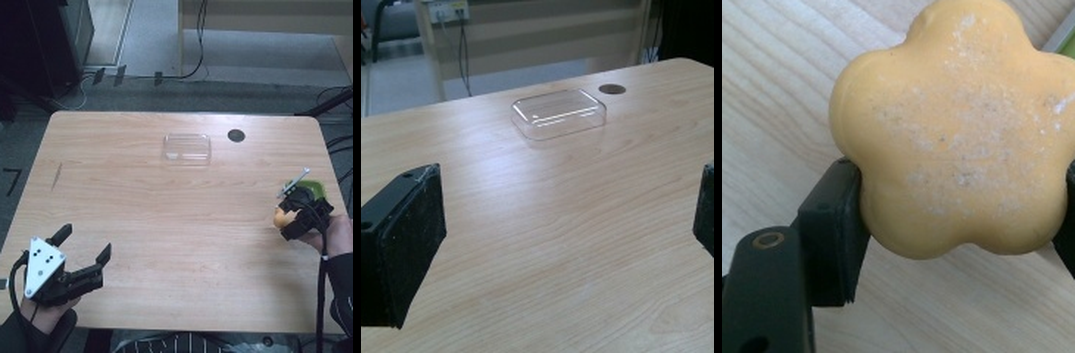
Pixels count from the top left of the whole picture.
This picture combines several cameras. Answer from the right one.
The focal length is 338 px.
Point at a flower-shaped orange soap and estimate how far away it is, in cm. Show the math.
Position in the image: (963, 121)
Opposite edges: (901, 44), (1045, 243)
Size in the image = √((1045 - 901)² + (243 - 44)²) = 246 px
Actual size ≈ 5.6 cm
Depth = focal length · actual size / size in the image = 338 · 5.6 / 246 = 7.7 cm
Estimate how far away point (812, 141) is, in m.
0.15
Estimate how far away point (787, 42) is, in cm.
14.4
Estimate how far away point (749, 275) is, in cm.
5.7
